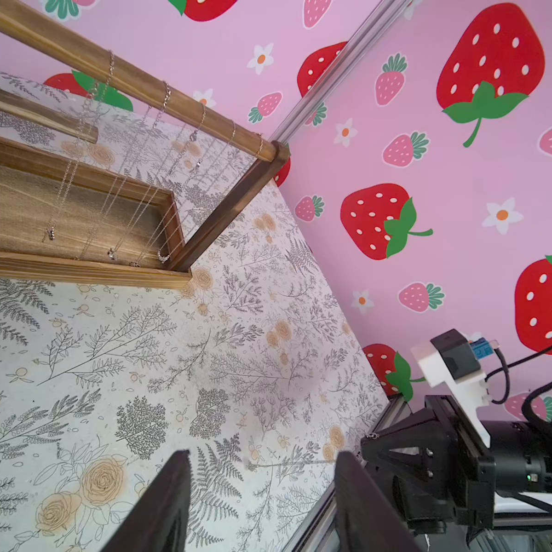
remaining end effector advance to the top bar near (61, 44) (cm)? around 15.7cm
Per the end effector's camera, does it need to go up or down to point at the top bar near (61, 44)? up
Check whether the top bar near (61, 44) lies right of the TCP. Return a boolean. false
